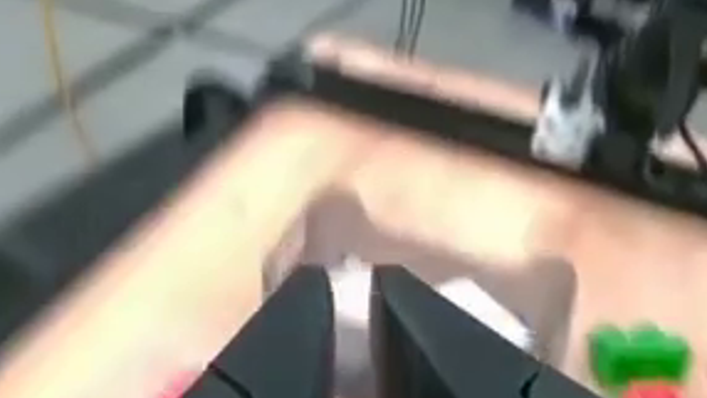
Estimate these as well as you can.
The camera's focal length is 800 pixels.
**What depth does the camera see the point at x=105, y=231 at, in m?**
0.654 m.

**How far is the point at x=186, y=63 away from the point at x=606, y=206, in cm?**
I get 227.4 cm.

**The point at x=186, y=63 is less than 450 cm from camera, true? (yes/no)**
yes

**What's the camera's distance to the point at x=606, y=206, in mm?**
About 808 mm.

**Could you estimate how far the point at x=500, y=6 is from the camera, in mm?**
3589 mm or so.

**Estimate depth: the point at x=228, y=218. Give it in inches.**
About 28.0 in.

